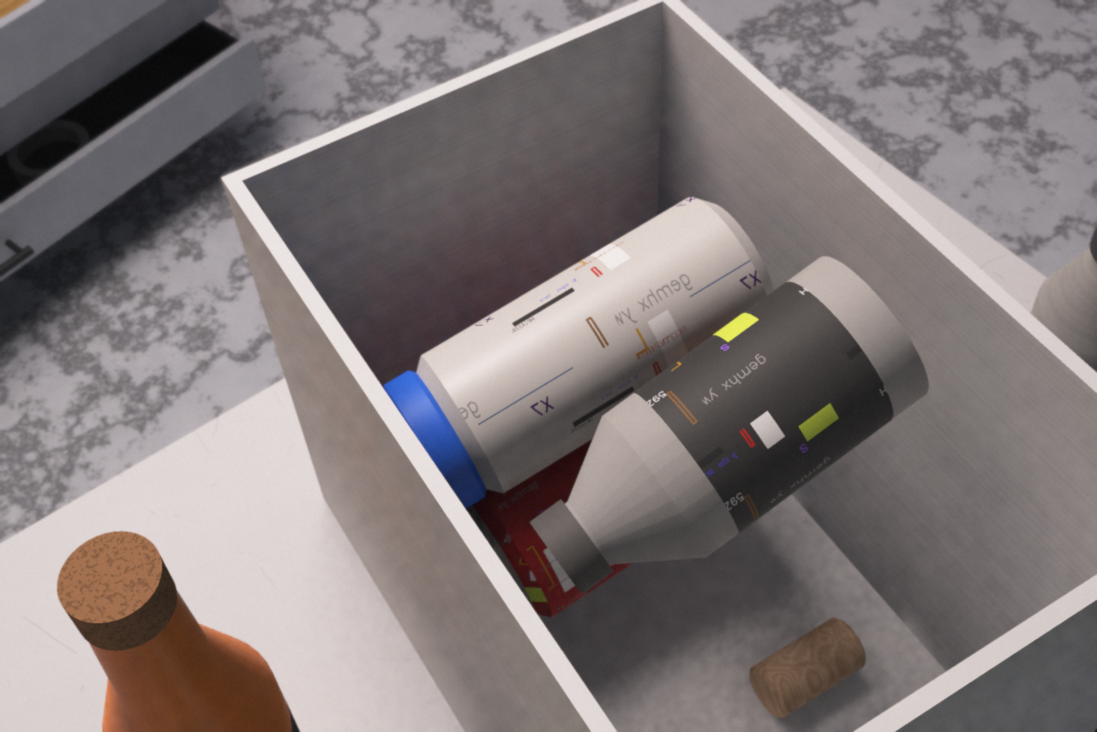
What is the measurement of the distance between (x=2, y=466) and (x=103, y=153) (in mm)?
374

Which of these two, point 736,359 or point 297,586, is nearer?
point 736,359

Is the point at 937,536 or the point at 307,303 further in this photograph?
the point at 937,536

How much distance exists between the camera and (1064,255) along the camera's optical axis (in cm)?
166.3

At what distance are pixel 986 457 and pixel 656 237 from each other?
146mm

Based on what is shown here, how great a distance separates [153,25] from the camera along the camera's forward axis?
1.616 m

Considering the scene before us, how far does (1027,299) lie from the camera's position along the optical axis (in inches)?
29.17

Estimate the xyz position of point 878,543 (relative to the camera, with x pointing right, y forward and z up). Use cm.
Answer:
(14.7, 60.9, -7.9)

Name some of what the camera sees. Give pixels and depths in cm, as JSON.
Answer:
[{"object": "bottle", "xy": [736, 426], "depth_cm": 43.7}, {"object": "jar", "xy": [577, 348], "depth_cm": 50.4}]

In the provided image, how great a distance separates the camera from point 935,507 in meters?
0.551

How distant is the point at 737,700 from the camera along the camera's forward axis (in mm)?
602

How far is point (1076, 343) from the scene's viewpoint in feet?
1.873

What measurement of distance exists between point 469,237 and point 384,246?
0.140ft

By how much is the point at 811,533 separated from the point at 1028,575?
15.1 cm

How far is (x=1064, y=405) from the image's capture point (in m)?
0.447

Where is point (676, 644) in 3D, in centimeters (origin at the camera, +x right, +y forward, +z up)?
(5.8, 62.1, -12.6)

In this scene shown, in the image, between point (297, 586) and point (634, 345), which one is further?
point (297, 586)

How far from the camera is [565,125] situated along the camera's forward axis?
58.2 cm
